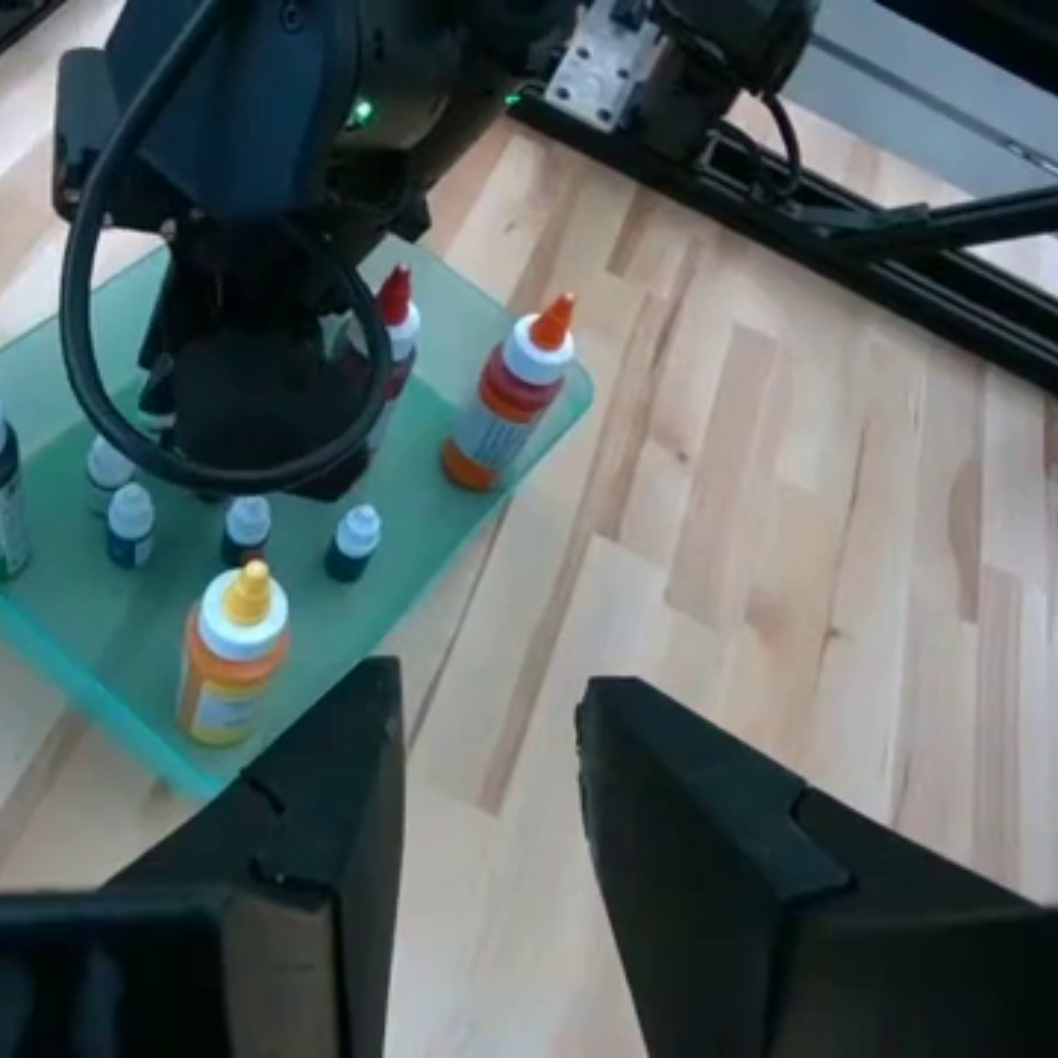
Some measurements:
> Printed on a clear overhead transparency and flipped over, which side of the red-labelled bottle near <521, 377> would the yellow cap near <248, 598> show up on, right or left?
right
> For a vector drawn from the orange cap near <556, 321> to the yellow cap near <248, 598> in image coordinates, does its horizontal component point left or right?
left
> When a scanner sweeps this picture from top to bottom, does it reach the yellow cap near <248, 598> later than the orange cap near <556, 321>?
yes
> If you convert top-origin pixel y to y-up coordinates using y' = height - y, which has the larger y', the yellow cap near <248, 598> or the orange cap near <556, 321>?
the orange cap
